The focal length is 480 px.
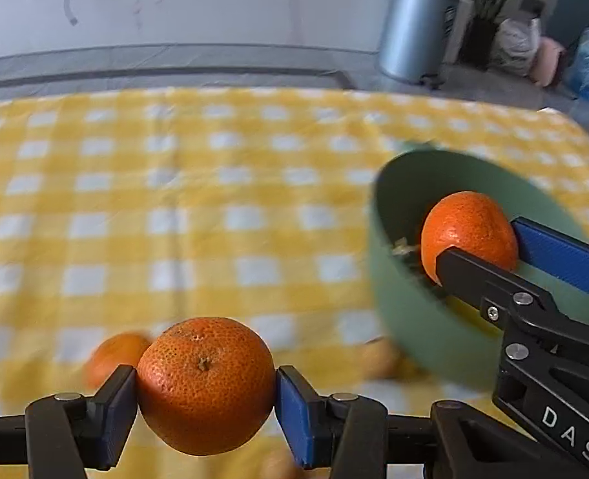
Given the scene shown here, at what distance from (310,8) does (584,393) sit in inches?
69.75

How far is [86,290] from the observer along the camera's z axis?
0.310 metres

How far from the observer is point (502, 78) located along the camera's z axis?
1.995 meters

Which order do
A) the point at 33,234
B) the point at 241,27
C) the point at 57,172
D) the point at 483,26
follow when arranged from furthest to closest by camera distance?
the point at 483,26
the point at 241,27
the point at 57,172
the point at 33,234

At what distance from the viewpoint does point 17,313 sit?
0.929 ft

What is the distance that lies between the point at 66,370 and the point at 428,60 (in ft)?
5.516

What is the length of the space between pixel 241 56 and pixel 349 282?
55.79 inches

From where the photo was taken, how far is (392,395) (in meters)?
0.299

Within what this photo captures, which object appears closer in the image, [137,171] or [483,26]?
[137,171]

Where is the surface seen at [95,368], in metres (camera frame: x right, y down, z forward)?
(-0.108, 0.071, 0.243)

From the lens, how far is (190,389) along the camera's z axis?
0.129m

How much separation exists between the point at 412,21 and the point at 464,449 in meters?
1.720

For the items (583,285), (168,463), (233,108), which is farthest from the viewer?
(233,108)

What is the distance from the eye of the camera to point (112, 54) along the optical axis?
148.0 cm

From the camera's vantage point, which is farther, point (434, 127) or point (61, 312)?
point (434, 127)

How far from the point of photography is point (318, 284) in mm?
355

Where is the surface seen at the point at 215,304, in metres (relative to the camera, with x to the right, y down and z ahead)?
(-0.054, 0.045, 0.324)

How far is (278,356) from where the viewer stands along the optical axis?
0.998 feet

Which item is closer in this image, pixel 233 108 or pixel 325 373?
pixel 325 373

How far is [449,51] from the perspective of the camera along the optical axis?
1874 millimetres

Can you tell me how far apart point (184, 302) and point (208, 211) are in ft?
0.314

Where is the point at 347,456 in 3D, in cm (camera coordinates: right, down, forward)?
(1.0, 3.8, 7.9)

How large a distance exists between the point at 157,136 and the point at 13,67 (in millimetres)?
1290
